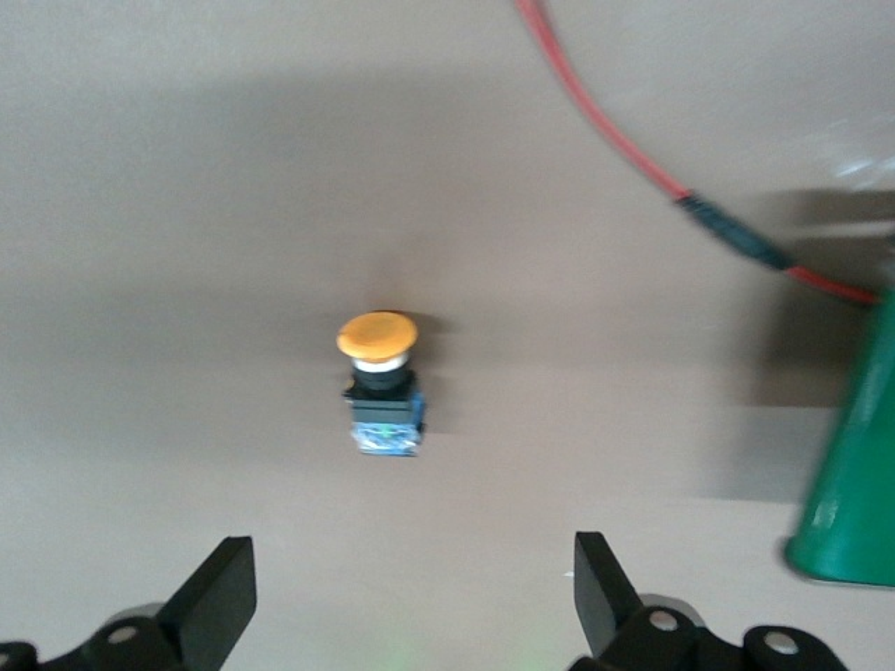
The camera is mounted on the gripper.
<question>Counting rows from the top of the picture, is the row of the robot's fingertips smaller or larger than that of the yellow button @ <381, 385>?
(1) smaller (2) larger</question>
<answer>(2)</answer>
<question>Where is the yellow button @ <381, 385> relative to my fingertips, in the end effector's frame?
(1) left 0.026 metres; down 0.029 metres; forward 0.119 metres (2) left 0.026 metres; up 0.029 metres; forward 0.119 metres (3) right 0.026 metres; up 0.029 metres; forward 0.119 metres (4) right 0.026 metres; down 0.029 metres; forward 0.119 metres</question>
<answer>(2)</answer>
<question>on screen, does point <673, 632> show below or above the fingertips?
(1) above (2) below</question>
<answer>(2)</answer>
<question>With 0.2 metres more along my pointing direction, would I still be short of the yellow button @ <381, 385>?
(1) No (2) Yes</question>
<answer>(1)</answer>
